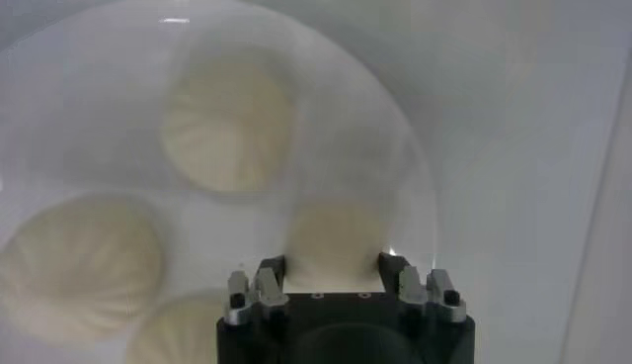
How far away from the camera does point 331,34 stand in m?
0.23

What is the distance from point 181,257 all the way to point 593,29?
0.41m

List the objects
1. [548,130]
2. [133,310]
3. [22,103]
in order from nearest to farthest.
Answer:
[22,103], [133,310], [548,130]

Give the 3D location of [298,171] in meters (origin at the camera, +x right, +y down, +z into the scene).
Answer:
(-0.014, -0.011, 0.230)

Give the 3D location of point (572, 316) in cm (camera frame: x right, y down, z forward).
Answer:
(26.3, 13.2, 33.4)

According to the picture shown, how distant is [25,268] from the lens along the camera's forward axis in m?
0.19

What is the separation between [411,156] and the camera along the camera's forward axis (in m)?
0.23

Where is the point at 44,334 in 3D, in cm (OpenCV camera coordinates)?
(-16.4, 8.8, 19.3)

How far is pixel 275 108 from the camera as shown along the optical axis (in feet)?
0.71

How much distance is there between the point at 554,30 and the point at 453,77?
115mm

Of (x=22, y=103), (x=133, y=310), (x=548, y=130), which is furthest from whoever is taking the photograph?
(x=548, y=130)

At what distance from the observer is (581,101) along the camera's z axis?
304 mm

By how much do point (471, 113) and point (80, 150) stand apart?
284 millimetres

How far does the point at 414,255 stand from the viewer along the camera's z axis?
24.4 centimetres

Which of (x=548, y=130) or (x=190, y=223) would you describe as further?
(x=548, y=130)

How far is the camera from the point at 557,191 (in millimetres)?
308

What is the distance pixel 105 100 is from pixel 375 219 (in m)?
0.19

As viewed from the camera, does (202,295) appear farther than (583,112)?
No

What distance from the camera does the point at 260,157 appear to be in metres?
0.22

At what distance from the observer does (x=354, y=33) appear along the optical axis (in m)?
0.24

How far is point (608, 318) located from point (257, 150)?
38.6cm

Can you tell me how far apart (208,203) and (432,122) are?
182 millimetres

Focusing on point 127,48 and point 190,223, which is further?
point 190,223
